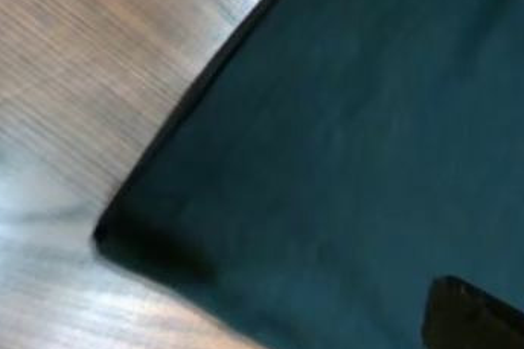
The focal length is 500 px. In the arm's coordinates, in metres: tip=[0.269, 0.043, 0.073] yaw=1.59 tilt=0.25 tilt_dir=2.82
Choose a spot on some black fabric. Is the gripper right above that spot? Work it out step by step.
Black fabric: at (422, 133)
Going straight down, the gripper lands at: (173, 163)
Gap right in the picture ≈ 0.091 m
Gap up in the picture ≈ 0.010 m
Picture right, in the arm's axes = (cos(yaw), sin(yaw)) = (cos(1.59), sin(1.59)) = (-0.019, 1.000)
Picture up, in the arm's axes = (-sin(yaw), cos(yaw)) = (-1.000, -0.019)
Move = gap right × picture right + gap up × picture up = 0.091 × (-0.019, 1.000) + 0.010 × (-1.000, -0.019) = (-0.012, 0.091) m
New position = tip + move = (0.269, 0.043) + (-0.012, 0.091) = (0.257, 0.134) m
Length of the move = √((-0.012)² + 0.091²) = 0.092 m
Lined up (within 0.02 m)? 0.092 ≥ 0.02, so no
